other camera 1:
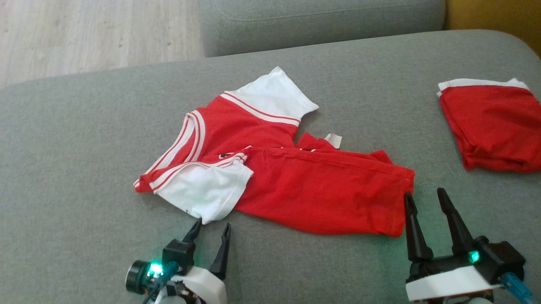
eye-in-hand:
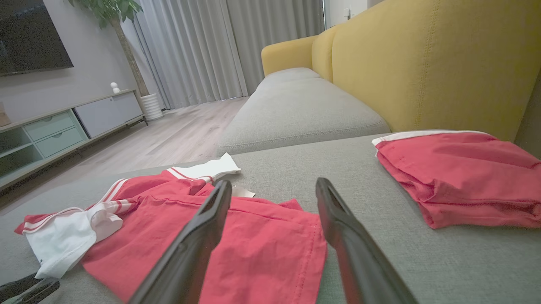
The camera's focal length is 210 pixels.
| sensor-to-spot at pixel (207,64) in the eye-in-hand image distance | 133.8 inches |
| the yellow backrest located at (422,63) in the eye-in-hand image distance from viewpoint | 19.3 inches |
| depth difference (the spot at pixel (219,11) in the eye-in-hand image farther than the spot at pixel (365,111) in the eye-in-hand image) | 93.6 inches |
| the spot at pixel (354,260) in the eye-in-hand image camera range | 2.6 inches |
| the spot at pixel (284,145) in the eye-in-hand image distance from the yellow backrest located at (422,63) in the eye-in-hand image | 15.6 inches |
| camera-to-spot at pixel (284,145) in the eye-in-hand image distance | 24.6 inches |
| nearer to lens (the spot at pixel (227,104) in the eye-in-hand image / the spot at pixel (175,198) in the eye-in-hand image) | the spot at pixel (175,198) in the eye-in-hand image |
